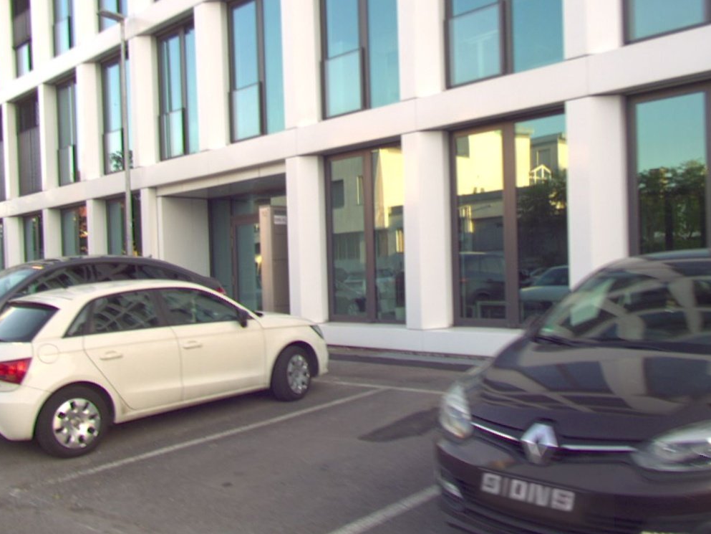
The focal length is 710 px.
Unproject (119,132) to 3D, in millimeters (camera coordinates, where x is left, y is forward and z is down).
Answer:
(5852, 17602, -3219)

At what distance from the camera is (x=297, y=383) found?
770 centimetres

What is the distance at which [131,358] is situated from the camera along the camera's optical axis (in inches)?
250

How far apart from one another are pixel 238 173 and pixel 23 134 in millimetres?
10775

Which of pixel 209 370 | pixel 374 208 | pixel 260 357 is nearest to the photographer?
pixel 209 370

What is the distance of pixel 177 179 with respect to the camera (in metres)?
15.2

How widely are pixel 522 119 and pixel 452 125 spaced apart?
38.4 inches

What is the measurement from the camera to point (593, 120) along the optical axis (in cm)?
885

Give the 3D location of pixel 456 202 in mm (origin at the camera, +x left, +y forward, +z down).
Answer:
(-1489, 10639, -922)

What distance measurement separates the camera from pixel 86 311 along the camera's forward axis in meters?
6.32

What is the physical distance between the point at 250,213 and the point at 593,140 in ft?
35.2

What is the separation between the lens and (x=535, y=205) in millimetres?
28286

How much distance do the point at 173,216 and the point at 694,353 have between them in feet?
45.8

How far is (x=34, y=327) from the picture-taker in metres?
6.07

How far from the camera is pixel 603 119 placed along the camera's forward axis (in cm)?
884

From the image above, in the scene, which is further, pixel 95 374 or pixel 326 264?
pixel 326 264

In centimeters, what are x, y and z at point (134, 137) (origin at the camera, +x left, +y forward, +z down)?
(509, 1635, -288)

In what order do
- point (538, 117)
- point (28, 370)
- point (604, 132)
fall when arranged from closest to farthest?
1. point (28, 370)
2. point (604, 132)
3. point (538, 117)

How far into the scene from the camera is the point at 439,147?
10.6 meters

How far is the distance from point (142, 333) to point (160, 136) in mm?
10774

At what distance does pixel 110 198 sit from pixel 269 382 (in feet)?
37.4

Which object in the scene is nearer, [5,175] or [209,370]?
[209,370]

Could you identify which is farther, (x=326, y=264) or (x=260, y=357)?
(x=326, y=264)
